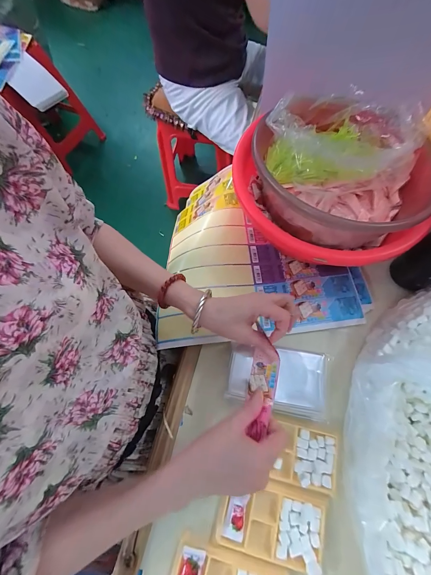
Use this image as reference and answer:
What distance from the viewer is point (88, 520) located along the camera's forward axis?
26.1 centimetres

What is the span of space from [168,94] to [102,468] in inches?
36.35

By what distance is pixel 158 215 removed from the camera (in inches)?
54.70

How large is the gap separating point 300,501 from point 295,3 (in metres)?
0.954

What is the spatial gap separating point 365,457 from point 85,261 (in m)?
0.385

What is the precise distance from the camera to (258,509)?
341mm

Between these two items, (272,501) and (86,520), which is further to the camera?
(272,501)

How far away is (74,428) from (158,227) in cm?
122.6

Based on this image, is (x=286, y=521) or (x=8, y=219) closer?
(x=8, y=219)

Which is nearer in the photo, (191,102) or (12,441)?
(12,441)

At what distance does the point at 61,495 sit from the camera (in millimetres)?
239

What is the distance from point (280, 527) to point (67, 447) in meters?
0.285

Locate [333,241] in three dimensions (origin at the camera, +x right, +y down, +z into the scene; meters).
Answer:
(0.192, -0.077, 0.384)

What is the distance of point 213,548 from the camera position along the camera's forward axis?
0.333 m

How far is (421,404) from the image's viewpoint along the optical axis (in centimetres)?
34.0

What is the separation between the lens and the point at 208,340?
1.320ft

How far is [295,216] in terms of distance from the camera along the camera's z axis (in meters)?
0.375

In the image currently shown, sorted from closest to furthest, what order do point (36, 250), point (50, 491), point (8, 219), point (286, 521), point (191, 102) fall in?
point (8, 219), point (36, 250), point (50, 491), point (286, 521), point (191, 102)

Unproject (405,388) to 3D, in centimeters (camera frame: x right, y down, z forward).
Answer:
(25.8, 13.3, 32.8)

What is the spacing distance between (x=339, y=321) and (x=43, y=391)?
397 millimetres

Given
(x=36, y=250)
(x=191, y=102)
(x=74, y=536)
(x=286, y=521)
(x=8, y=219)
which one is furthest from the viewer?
(x=191, y=102)

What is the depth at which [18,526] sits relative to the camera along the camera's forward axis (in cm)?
21.5

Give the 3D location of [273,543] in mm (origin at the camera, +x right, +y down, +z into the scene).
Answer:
(76, 317, 329)
